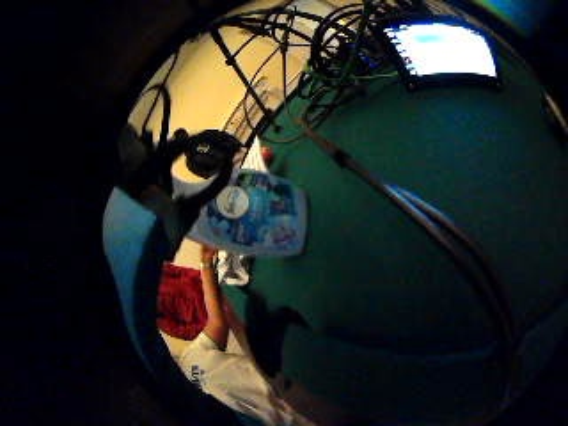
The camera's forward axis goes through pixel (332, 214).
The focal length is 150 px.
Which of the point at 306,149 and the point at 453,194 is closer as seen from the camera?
the point at 453,194

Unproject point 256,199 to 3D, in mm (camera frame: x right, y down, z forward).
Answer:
(-72, -14, 124)

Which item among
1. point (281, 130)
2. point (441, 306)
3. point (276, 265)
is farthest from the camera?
point (281, 130)

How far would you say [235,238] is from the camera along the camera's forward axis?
10.3 centimetres

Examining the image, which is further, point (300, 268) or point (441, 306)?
point (300, 268)

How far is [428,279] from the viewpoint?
73 mm

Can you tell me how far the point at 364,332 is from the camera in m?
0.088

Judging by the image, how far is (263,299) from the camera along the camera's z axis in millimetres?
205

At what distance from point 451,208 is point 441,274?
0.043 metres

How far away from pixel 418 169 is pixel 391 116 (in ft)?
0.264

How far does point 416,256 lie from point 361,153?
0.378 ft

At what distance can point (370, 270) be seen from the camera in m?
0.105

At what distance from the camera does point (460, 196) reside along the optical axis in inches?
2.82

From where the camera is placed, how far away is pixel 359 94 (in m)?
0.177

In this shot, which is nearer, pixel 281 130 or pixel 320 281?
pixel 320 281

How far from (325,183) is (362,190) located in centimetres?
5.7

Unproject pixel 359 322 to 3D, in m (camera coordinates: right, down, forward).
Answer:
(0.021, 0.086, 0.095)

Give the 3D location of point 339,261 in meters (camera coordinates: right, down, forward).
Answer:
(0.006, 0.042, 0.127)

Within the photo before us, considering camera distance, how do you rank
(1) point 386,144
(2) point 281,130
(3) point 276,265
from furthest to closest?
(2) point 281,130, (3) point 276,265, (1) point 386,144

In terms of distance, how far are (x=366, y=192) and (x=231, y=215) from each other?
0.119m

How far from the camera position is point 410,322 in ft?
0.230

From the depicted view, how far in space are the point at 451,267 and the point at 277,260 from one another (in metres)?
0.209

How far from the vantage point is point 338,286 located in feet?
0.394
